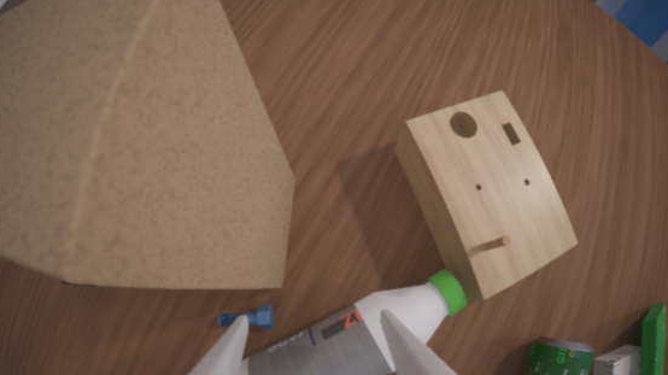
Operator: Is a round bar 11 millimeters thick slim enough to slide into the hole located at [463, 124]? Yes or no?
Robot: Yes.
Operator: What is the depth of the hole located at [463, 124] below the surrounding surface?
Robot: 20 millimeters.
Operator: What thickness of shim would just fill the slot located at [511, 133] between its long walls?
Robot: 9 millimeters.
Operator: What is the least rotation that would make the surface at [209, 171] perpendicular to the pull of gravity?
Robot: 90 deg.
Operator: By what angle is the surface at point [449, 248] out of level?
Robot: 90 deg.
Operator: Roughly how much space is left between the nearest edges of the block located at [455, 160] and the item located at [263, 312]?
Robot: 131 millimeters.
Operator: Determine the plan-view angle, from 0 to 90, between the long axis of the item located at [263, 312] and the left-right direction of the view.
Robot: 8 deg.
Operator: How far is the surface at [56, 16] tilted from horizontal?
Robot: 0 deg.
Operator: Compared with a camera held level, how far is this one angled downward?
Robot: 73 deg.
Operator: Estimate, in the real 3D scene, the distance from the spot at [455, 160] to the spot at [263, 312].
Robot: 165 millimeters.
